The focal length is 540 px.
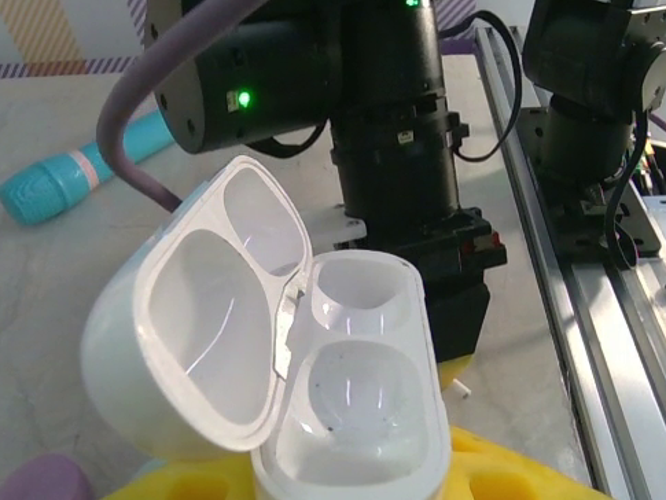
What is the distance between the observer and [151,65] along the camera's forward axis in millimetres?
120

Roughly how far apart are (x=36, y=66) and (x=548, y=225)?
72.3 cm

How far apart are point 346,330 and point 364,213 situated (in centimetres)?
17.7

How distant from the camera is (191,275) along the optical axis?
6.3cm

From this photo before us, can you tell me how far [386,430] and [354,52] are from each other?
19.2 cm

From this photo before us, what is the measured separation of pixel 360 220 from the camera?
0.837 feet

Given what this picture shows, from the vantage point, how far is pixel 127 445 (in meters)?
0.302

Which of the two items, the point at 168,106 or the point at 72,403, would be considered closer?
the point at 168,106

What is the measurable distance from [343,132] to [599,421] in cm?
20.6

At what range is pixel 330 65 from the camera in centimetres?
20.5

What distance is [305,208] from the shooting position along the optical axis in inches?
17.38

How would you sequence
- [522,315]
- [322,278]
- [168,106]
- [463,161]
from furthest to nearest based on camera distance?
1. [463,161]
2. [522,315]
3. [168,106]
4. [322,278]

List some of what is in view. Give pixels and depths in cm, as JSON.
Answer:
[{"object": "white charging case", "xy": [357, 407], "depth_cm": 6.7}]

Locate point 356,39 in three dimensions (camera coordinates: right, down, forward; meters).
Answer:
(0.010, -0.087, 0.223)

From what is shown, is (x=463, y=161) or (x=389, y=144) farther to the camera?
(x=463, y=161)

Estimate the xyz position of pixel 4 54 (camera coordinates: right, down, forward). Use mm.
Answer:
(-454, -271, 752)

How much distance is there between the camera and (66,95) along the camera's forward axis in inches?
25.10

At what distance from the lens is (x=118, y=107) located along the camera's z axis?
0.128 m
